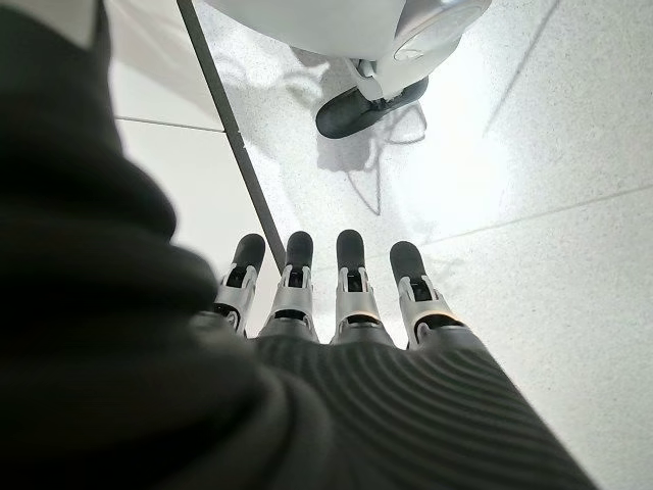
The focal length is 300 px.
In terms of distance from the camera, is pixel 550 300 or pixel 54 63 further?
pixel 550 300

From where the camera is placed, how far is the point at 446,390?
6.0 centimetres

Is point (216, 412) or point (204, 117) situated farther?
point (204, 117)

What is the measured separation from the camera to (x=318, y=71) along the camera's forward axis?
537 mm

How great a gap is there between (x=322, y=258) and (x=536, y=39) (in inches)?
17.93

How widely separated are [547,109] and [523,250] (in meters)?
0.209

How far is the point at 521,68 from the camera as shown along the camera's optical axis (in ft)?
1.420

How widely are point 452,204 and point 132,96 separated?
487mm

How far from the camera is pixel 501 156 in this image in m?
0.467

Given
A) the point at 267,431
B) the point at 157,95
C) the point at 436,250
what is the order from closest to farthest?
the point at 267,431 → the point at 157,95 → the point at 436,250

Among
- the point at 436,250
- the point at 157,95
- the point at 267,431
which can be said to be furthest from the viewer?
the point at 436,250

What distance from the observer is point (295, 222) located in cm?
58.2

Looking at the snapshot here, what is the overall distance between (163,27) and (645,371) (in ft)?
2.976

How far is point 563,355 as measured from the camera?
500mm

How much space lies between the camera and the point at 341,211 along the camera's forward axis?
22.23 inches

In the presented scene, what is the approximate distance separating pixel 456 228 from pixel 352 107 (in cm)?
26.3

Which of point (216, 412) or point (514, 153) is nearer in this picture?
point (216, 412)

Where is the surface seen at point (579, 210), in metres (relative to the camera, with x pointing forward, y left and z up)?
(0.449, -0.410, 0.054)

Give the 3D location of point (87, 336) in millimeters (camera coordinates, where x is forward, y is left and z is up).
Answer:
(49, 35, -14)

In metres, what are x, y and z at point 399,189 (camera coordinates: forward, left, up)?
(0.532, -0.171, 0.101)

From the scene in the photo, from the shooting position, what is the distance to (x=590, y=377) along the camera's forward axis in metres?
0.492

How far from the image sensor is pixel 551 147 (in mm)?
442

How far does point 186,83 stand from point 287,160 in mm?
204
